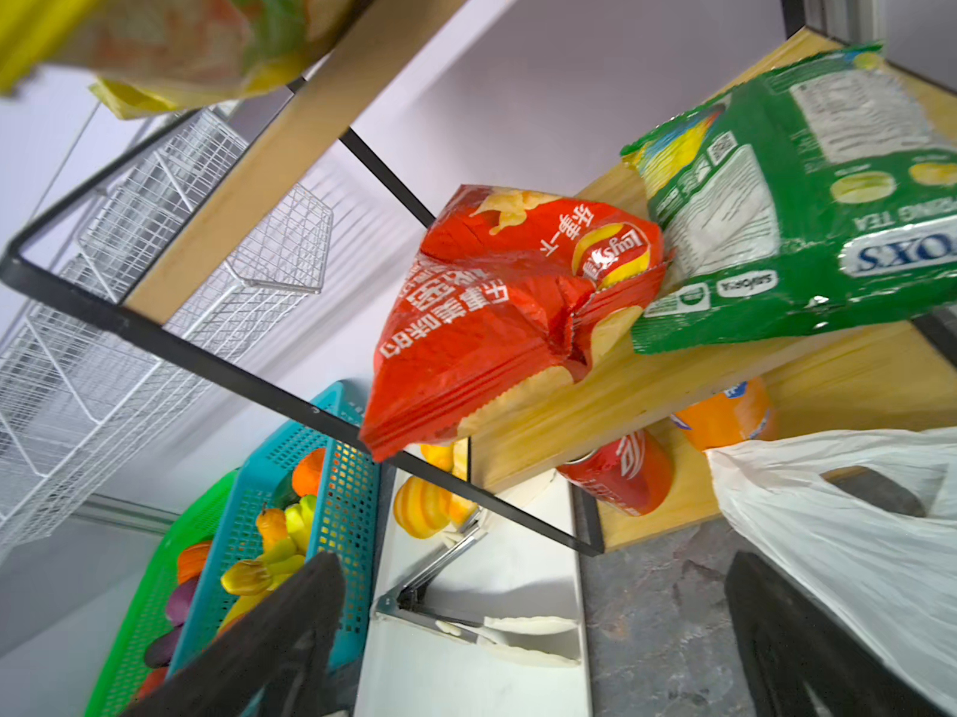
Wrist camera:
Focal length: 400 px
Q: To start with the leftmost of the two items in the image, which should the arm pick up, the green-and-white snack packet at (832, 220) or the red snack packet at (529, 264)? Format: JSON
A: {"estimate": "the red snack packet"}
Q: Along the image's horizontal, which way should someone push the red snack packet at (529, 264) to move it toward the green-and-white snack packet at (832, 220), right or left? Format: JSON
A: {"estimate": "right"}
